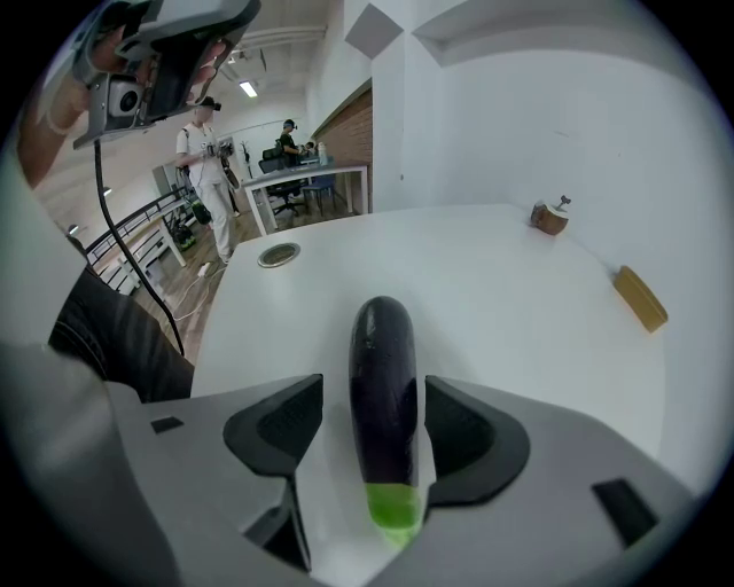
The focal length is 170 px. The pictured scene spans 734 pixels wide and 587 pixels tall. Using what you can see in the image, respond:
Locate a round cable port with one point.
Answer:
(279,253)

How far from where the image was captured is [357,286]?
0.673 ft

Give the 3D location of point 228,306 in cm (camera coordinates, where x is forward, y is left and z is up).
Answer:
(18.5, 17.9, -2.1)

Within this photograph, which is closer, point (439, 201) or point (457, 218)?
point (457, 218)

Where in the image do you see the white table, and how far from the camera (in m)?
(515,286), 0.198 m

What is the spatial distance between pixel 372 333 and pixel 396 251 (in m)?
0.171

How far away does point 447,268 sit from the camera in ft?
0.739

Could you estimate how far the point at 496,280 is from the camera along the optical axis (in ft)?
0.678

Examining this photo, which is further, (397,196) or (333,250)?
(397,196)

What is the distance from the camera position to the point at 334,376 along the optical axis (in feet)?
0.425

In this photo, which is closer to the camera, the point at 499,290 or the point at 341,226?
the point at 499,290

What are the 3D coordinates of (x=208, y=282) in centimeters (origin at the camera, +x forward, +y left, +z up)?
(172.3, 203.1, 9.9)

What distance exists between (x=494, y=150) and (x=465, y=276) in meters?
0.686

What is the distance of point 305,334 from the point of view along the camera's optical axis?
0.159 metres

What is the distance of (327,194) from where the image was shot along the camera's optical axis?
371.3 centimetres

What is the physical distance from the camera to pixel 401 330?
116 mm

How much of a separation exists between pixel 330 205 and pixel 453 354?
11.987ft

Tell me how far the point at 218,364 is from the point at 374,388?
15.7cm

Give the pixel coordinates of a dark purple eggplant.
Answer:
(384, 389)

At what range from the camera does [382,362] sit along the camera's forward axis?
0.103 metres
